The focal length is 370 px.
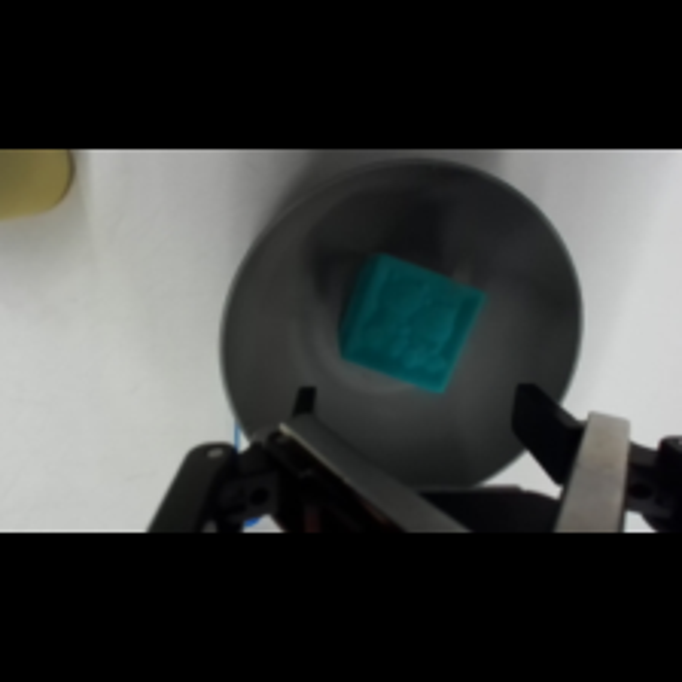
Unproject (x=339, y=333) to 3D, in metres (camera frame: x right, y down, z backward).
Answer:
(-0.002, -0.007, -0.223)

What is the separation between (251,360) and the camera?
19.2cm

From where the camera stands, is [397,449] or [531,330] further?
[397,449]

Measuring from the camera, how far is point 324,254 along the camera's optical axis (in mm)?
215

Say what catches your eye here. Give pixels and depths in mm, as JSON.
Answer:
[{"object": "bowl", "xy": [275, 327], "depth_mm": 214}, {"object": "cube", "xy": [409, 321], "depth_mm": 186}]

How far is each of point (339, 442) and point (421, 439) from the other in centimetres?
15.2

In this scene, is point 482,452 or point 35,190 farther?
point 482,452

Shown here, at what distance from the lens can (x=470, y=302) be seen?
0.606 ft

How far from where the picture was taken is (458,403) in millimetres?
238

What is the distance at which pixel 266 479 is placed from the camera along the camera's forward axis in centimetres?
10.1

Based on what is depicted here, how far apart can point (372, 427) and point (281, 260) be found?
0.391 feet

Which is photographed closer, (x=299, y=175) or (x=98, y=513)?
(x=299, y=175)

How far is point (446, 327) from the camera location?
0.19 m

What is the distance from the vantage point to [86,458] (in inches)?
9.62

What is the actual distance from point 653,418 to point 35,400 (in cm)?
42.8

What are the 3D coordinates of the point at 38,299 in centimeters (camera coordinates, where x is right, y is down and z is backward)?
(-17.6, -2.7, -21.3)

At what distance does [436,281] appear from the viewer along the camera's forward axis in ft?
0.60

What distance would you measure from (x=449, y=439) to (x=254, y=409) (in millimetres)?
123
